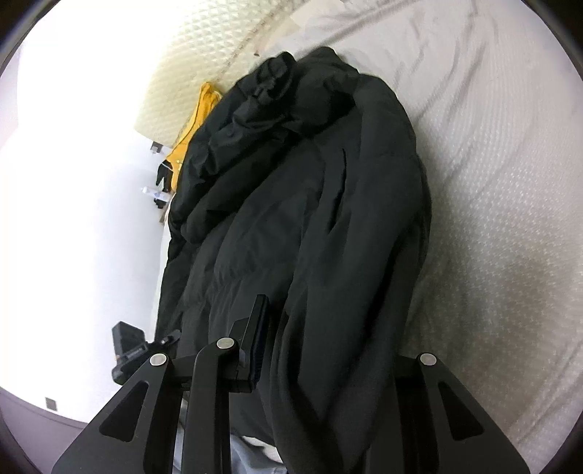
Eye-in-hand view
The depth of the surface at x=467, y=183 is 5.5 inches.
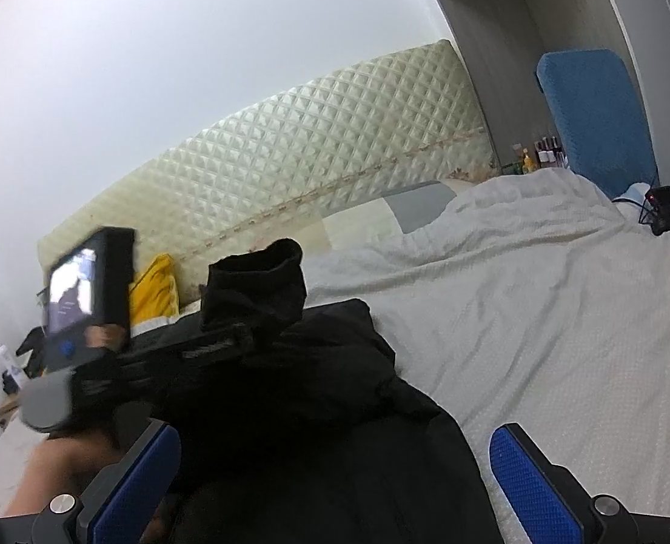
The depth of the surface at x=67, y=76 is 40.9 inches.
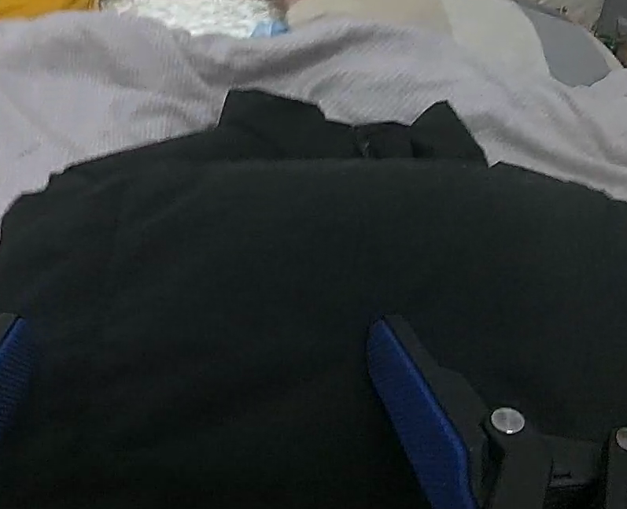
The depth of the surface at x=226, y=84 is 16.2 inches.
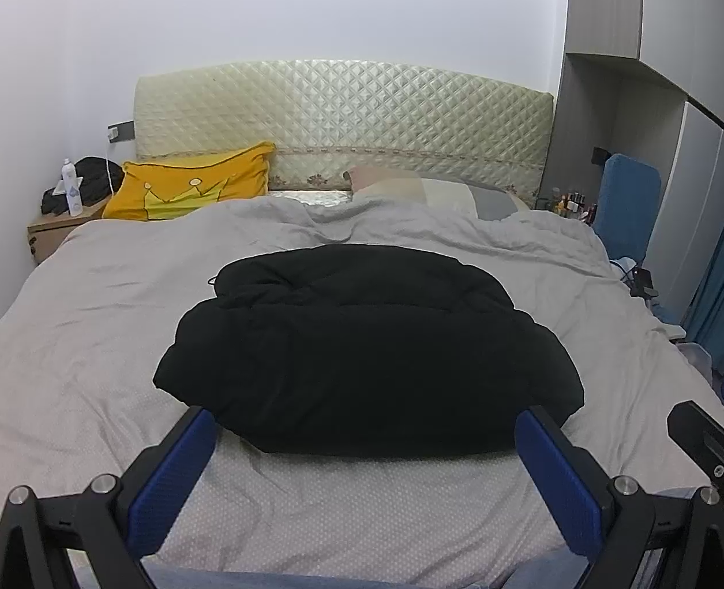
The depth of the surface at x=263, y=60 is 43.9 inches.
